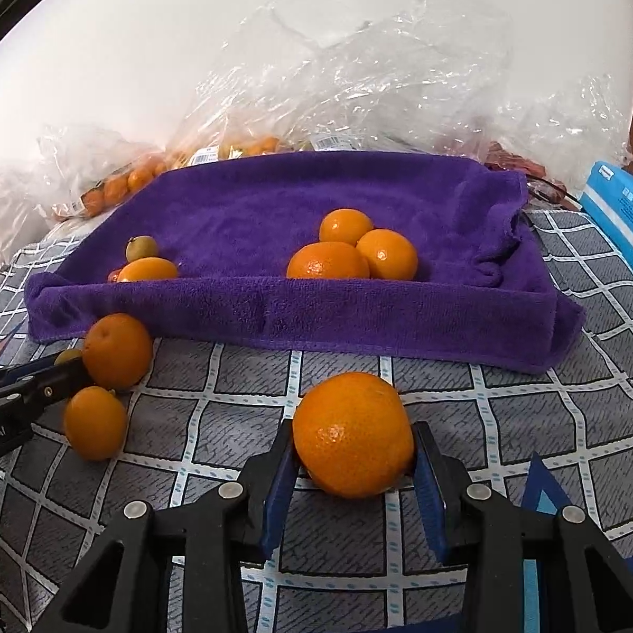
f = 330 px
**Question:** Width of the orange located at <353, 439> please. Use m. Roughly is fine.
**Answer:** 0.04 m

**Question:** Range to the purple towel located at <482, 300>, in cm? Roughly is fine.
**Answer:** 13 cm

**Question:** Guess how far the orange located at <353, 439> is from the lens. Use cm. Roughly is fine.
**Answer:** 9 cm

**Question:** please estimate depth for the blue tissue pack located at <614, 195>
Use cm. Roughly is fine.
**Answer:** 20 cm

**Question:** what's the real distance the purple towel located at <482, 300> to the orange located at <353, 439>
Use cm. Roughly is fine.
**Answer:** 8 cm

